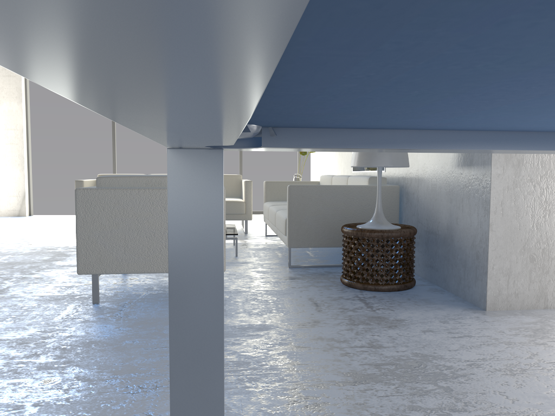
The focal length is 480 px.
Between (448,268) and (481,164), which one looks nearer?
(481,164)

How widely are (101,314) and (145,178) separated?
0.71m

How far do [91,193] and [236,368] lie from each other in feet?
4.09

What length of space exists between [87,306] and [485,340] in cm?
185

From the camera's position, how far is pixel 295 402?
4.62ft

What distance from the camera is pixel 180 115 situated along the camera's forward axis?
38 centimetres

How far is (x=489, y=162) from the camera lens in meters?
2.34

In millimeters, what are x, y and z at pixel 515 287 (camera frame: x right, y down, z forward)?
(1175, 395, 2376)

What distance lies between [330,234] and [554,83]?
2965mm

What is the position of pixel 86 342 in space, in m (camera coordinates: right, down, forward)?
(-0.76, 0.53, 1.91)

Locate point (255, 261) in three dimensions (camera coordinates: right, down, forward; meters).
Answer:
(-0.17, 0.41, 3.65)

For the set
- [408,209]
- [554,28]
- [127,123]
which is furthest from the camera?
[408,209]

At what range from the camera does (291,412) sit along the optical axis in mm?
1353

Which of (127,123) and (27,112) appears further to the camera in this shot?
(27,112)

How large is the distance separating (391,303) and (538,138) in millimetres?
1697

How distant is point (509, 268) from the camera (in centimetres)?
237

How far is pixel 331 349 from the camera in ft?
6.03

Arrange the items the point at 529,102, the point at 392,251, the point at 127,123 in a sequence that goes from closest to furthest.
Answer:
the point at 127,123
the point at 529,102
the point at 392,251

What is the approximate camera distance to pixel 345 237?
9.52 feet

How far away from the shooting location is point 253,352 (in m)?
1.81

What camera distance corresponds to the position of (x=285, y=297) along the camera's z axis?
2.60 meters

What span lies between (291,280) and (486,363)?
1465mm

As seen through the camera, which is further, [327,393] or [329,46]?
[327,393]
